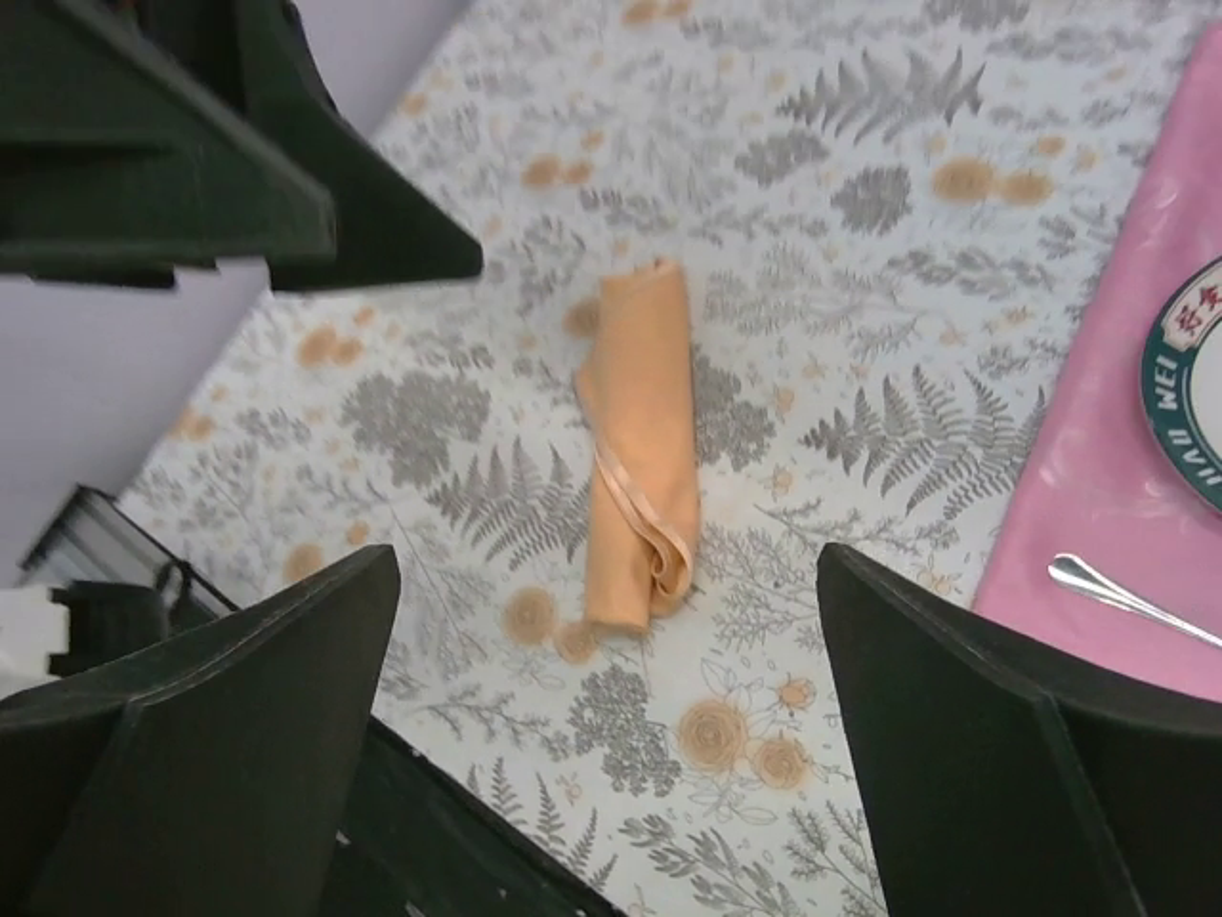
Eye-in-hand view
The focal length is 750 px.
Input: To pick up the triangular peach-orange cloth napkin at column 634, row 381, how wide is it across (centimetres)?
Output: Roughly 7 centimetres.
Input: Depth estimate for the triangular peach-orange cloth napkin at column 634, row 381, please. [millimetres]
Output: The triangular peach-orange cloth napkin at column 634, row 381 sits about 516 millimetres away.
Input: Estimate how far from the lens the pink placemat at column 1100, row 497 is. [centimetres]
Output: About 40 centimetres.
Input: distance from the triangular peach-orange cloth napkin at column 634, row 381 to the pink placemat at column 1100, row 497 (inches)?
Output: Looks like 11 inches.
